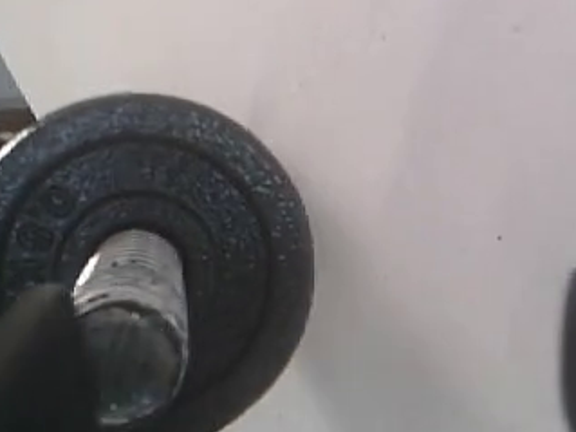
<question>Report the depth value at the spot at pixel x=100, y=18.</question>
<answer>20.7 inches.</answer>
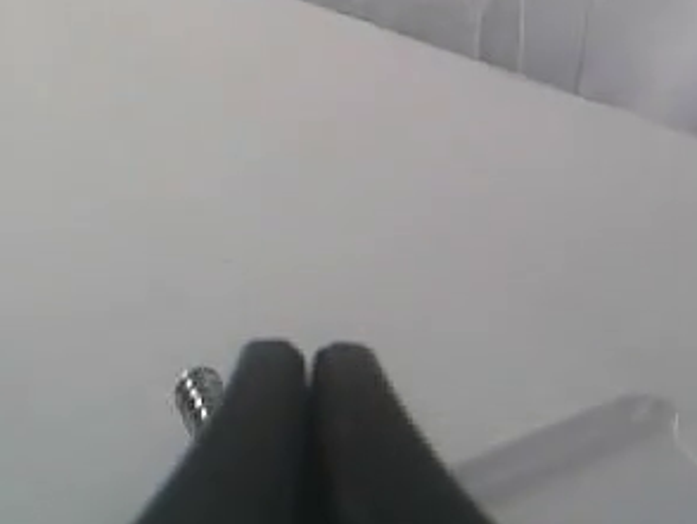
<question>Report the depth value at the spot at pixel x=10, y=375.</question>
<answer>24.4 inches.</answer>
